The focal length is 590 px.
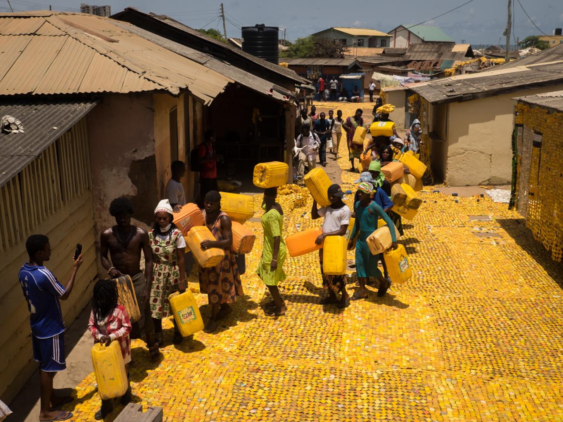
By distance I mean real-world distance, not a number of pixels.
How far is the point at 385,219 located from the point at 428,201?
6260 mm

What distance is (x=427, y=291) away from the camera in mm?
8603

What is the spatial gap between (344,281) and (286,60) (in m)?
43.2

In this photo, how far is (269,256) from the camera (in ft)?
24.2

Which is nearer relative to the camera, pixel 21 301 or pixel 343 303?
pixel 21 301

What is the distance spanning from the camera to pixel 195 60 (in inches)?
506

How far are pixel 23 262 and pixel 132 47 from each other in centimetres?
534

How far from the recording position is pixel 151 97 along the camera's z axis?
7.63m

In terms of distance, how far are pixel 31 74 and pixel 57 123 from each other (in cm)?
164

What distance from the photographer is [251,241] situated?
23.9 ft

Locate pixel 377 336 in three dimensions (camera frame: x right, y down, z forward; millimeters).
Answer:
(1152, 1501, 7108)

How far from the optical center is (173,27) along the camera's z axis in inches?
627

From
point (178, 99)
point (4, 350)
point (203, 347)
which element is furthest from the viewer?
point (178, 99)

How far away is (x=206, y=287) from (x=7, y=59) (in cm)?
421

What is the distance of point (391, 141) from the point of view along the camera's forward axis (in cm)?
1336

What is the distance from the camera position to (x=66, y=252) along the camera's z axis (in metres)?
7.18

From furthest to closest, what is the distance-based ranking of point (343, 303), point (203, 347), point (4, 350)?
1. point (343, 303)
2. point (203, 347)
3. point (4, 350)

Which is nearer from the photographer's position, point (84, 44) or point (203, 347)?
point (203, 347)

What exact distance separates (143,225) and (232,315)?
172 cm

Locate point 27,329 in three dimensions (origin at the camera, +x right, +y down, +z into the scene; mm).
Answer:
(-2640, 1232, 6106)

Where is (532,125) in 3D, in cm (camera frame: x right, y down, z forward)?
(458, -155, 1084)

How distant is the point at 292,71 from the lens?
769 inches

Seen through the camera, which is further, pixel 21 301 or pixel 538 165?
pixel 538 165
